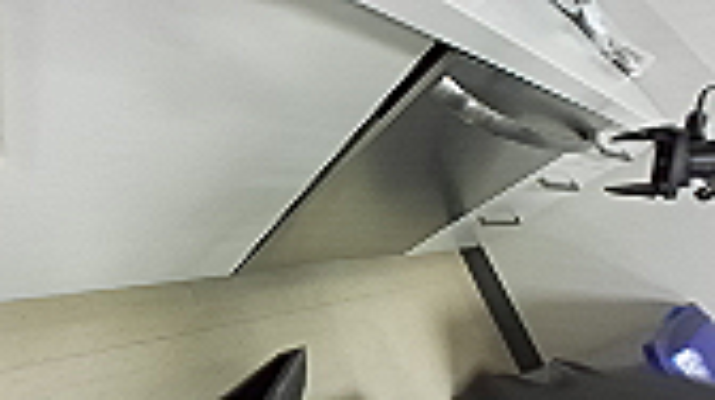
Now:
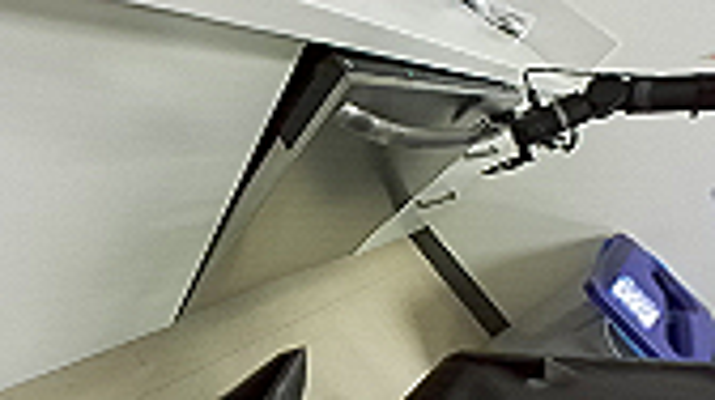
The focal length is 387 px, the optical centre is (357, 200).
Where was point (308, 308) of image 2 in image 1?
[349, 294]
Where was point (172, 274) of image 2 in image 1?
[244, 229]
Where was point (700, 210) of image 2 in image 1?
out of view
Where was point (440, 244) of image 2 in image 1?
[491, 267]
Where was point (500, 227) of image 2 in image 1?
[558, 265]
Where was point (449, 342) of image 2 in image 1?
[476, 364]
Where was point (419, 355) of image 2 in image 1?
[445, 367]
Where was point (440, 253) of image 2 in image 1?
[488, 275]
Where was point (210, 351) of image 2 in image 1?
[255, 308]
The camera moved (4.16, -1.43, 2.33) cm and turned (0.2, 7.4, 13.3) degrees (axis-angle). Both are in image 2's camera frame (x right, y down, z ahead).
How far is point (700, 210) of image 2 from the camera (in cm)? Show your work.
In image 1: out of view, so can't triangulate
Estimated depth ≈ 111.0 cm
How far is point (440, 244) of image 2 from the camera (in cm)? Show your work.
In image 1: (491, 267)
Lens distortion: small
Without the rotation = (491, 267) rotated by (-0.2, -7.4, -13.3) degrees = (449, 240)
Shift in x = 449 - 440 = 9 px, too small to triangulate
Estimated depth ≈ 168.0 cm
